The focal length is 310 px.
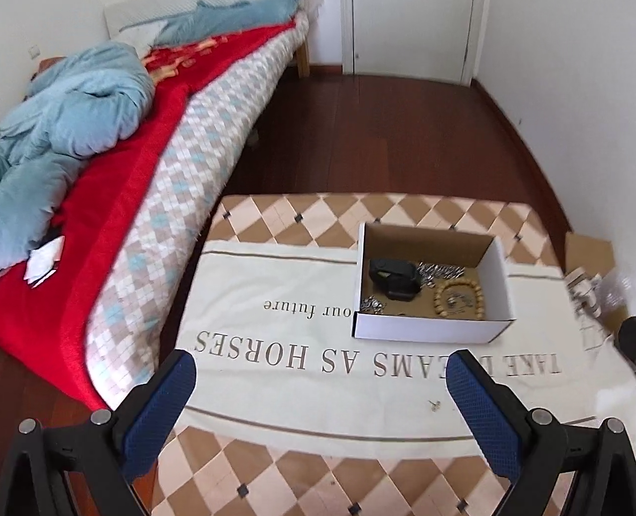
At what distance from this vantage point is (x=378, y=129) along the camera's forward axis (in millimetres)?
1412

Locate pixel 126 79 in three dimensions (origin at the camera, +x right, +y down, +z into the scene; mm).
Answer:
(-456, -428, 533)

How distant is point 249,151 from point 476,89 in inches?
65.26

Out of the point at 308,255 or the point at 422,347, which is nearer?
the point at 422,347

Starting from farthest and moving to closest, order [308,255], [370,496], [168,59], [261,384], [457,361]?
[168,59], [308,255], [261,384], [370,496], [457,361]

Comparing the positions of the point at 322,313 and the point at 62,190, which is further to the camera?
the point at 62,190

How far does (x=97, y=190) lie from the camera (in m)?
0.488

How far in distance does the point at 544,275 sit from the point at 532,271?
25 mm

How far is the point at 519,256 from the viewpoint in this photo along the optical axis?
1.340ft

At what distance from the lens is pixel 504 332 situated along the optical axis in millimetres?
341

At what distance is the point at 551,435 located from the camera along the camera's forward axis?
2.10 inches

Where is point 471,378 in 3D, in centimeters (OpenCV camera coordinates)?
(5.3, 4.1, 8.9)

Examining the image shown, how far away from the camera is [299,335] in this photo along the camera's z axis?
362 mm

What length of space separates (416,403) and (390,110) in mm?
1607

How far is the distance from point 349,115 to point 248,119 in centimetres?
92.8

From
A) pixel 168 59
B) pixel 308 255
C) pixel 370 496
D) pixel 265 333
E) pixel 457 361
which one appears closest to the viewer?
pixel 457 361

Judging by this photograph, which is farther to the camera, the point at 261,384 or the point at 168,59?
the point at 168,59

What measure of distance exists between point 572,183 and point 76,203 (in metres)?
1.571

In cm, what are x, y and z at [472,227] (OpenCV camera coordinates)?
(24.7, -5.0, 44.5)

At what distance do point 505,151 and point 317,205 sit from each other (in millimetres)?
1358

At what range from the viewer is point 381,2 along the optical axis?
1.411 metres

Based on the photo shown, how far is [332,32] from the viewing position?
1.649 m

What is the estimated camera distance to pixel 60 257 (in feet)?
1.269
